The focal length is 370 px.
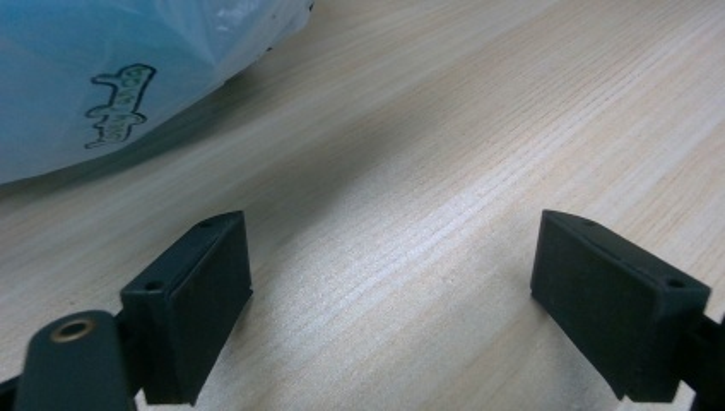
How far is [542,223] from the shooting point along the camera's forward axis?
0.09 meters

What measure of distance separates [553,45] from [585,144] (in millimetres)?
53

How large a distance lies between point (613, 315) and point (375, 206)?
0.223ft

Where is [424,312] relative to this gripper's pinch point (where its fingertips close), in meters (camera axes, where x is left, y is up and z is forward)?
(-0.007, -0.022, -0.012)

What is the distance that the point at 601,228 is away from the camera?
0.256 feet

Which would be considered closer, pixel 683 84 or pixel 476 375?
pixel 476 375

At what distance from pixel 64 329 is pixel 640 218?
14.7 cm

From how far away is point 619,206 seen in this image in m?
0.12

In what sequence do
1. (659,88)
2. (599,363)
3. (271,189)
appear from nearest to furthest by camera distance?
(599,363) → (271,189) → (659,88)

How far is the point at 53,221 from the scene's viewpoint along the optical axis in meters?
0.11

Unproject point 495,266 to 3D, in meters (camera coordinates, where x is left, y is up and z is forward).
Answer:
(-0.039, -0.018, 0.108)

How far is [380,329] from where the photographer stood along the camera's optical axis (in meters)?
0.10

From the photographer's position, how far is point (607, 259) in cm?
6.8

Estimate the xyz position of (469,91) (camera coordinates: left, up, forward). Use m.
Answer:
(-0.041, 0.044, 0.142)

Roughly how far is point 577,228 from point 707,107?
115 mm

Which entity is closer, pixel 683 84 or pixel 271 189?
pixel 271 189

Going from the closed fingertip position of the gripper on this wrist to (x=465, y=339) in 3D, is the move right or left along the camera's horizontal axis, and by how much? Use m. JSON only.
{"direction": "right", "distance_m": 0.018}

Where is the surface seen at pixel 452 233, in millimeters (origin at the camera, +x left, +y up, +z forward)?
(-27, -8, 113)

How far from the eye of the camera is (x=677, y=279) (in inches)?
2.38

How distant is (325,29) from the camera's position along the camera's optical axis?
0.16m

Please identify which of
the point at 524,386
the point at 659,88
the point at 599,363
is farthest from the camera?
the point at 659,88

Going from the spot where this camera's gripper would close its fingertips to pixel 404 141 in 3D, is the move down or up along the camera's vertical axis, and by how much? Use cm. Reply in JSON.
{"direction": "up", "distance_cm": 3.0}

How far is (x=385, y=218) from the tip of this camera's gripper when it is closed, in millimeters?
5

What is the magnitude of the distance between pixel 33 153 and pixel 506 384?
0.427 ft

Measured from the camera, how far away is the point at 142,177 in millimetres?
121

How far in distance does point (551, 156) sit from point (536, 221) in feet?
0.09

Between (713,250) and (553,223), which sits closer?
(553,223)
